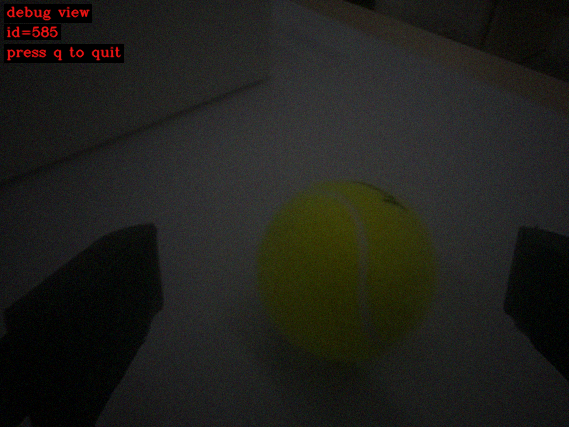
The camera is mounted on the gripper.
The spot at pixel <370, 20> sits 46.6 centimetres from the camera.
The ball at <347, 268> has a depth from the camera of 11.6 centimetres.
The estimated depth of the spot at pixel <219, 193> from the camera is 23.0 centimetres.
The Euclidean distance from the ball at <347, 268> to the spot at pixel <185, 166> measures 16.2 centimetres.
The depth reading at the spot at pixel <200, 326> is 17.1 centimetres.
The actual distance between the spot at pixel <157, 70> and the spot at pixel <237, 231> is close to 12.7 centimetres.
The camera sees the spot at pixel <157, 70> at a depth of 25.4 centimetres.
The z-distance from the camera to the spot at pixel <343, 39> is 37.5 centimetres.
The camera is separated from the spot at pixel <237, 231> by 20.9 centimetres.
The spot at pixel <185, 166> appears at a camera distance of 24.8 centimetres.
